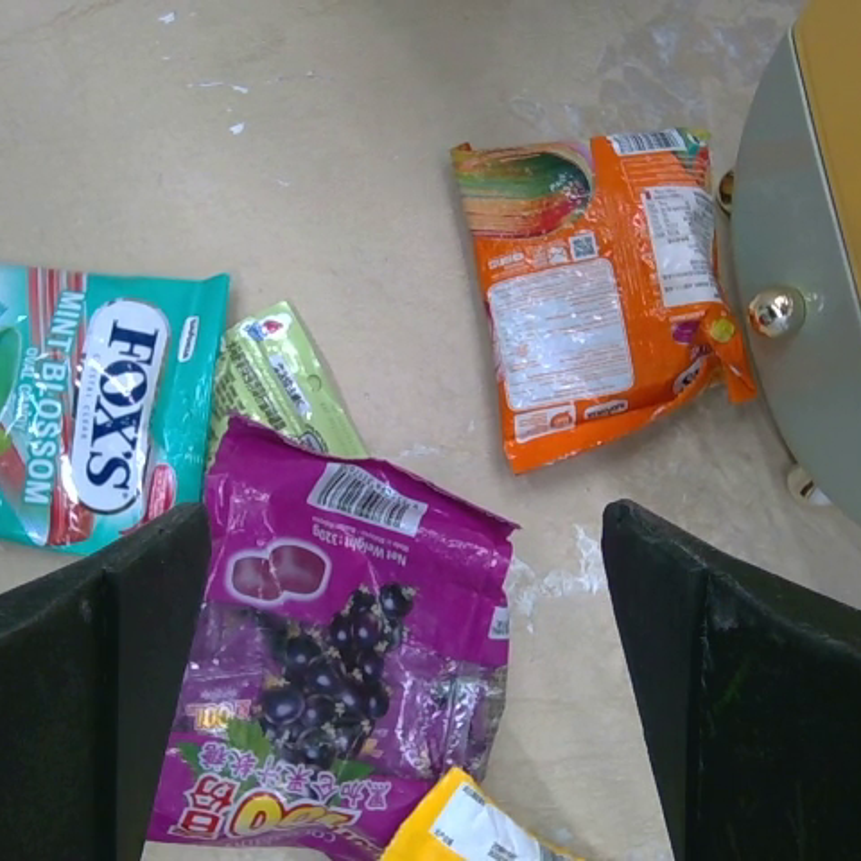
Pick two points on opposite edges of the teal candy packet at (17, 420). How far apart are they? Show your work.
Actual span ≈ 12.2 cm
Edges: (7, 539), (30, 268)
Apparent span = √((30 − 7)² + (539 − 268)²) = 272 px
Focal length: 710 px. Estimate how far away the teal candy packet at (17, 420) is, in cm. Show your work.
Distance from the camera = focal length × actual span / apparent span = 710 × 12.2 / 272 = 31.8 cm
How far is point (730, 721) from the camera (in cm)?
9.1
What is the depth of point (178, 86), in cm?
35.7
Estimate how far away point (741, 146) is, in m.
0.317
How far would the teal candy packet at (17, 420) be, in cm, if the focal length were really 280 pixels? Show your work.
Distance from the camera = focal length × actual span / apparent span = 280 × 12.2 / 272 = 12.6 cm
